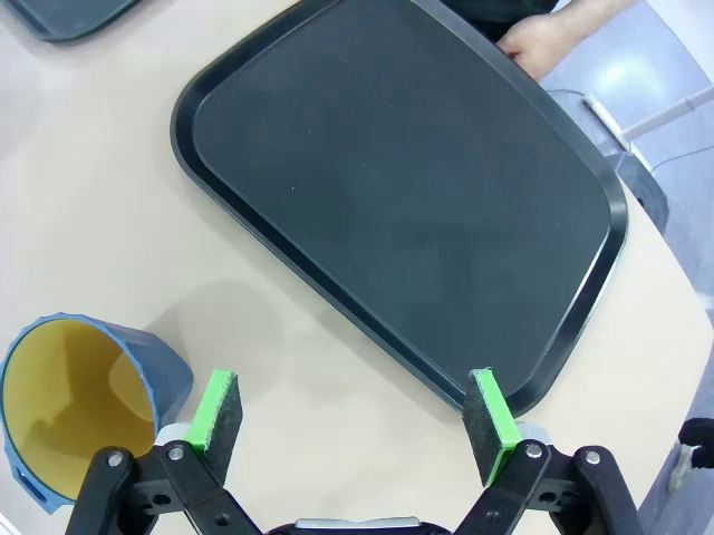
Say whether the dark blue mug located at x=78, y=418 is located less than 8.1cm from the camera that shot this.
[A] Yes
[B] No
B
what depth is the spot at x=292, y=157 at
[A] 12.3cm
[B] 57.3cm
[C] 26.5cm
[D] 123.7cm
C
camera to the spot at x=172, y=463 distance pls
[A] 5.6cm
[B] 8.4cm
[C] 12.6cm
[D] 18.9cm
B
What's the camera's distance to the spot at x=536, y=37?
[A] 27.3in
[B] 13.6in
B
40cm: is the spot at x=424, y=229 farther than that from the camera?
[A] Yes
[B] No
B
